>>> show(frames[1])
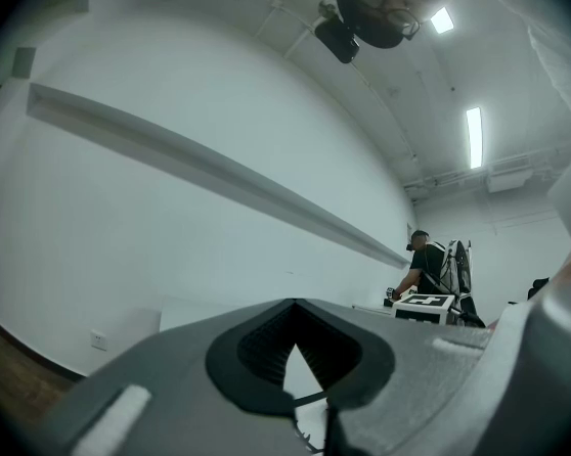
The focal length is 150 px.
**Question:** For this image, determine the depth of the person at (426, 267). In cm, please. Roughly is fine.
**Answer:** Roughly 98 centimetres from the viewpoint.

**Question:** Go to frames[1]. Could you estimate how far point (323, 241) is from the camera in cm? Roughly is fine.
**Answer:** I'd say 126 centimetres.

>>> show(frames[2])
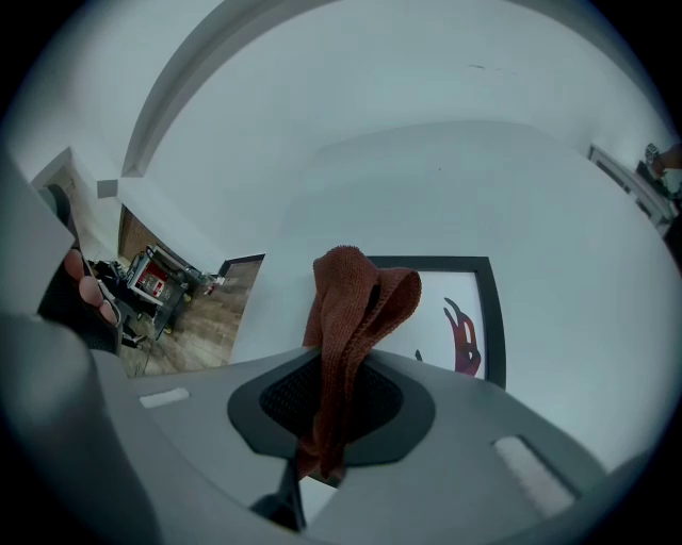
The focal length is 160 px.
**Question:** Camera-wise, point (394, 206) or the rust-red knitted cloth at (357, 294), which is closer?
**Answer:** Should be the rust-red knitted cloth at (357, 294).

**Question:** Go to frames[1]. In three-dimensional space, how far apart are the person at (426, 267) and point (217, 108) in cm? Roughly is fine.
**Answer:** About 186 centimetres apart.

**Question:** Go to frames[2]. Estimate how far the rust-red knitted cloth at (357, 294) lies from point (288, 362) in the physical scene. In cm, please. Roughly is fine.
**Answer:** About 5 centimetres, straight-line.

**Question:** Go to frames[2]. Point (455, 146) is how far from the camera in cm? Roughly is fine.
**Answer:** Estimated at 26 centimetres.

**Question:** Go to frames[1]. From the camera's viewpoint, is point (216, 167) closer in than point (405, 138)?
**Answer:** yes

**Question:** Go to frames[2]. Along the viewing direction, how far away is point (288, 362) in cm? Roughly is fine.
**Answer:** Looks like 7 centimetres.

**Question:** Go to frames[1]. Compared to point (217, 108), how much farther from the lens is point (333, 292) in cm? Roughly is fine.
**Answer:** About 59 centimetres further away.

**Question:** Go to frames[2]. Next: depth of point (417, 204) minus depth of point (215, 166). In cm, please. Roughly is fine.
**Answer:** My estimate is -50 centimetres.

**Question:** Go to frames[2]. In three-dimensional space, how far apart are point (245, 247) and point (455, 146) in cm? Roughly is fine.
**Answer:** My estimate is 152 centimetres.

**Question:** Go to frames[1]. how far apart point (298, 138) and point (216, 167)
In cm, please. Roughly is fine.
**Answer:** Looks like 63 centimetres.

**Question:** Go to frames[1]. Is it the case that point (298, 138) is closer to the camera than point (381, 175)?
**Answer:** yes

